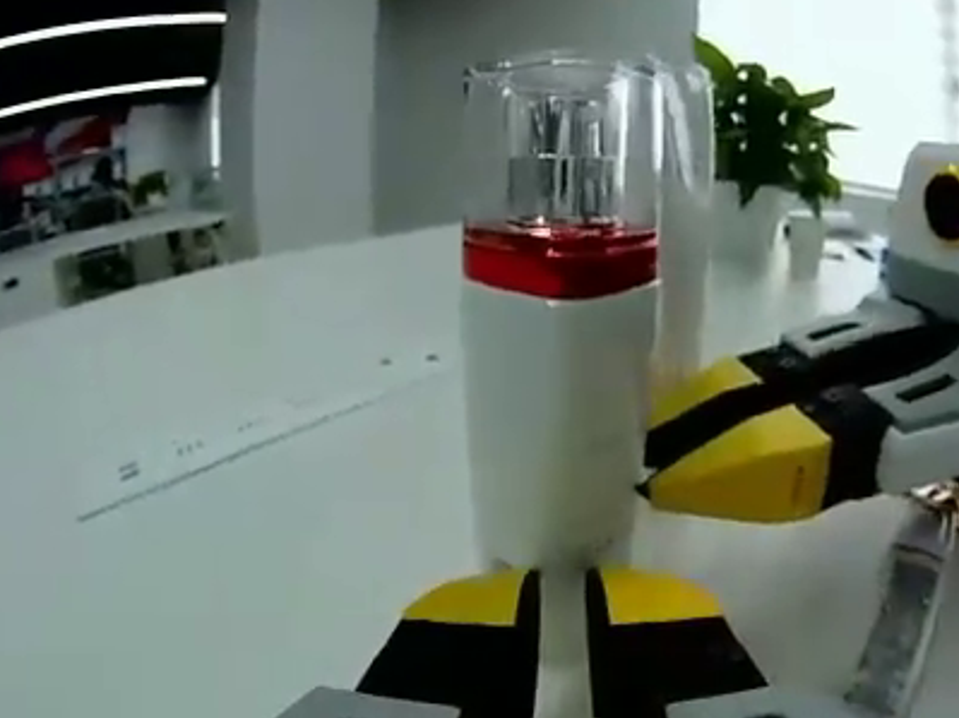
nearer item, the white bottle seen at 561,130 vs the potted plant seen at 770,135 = The white bottle.
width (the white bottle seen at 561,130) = 42 millimeters.
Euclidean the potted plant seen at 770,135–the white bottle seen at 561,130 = 762 millimeters.
